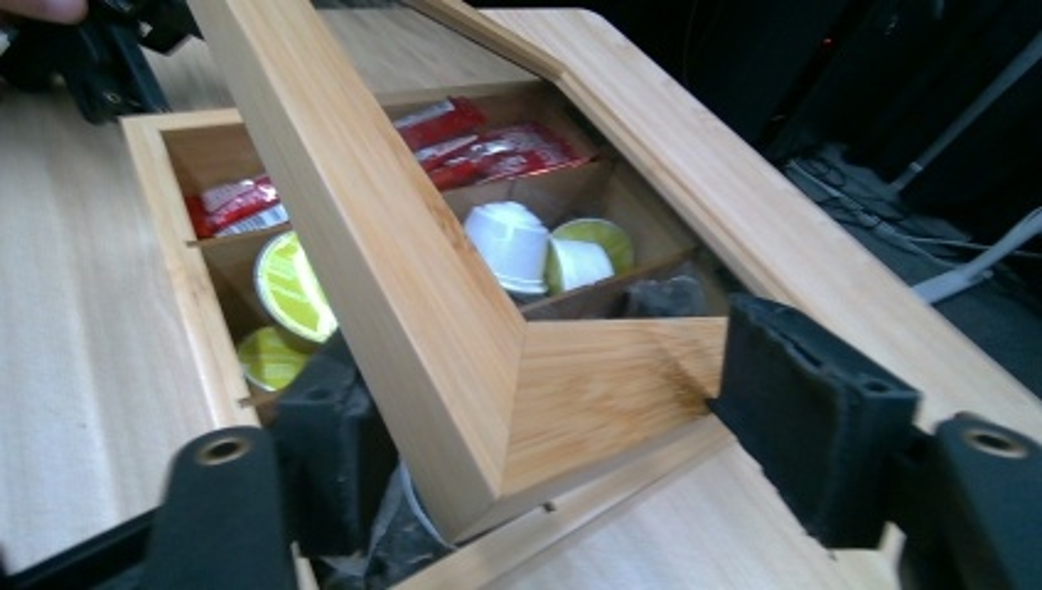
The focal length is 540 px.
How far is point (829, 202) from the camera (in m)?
1.75
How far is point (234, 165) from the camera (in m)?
0.25
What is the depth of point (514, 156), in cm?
30.0
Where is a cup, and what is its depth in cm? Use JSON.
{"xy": [507, 234], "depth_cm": 23.9}
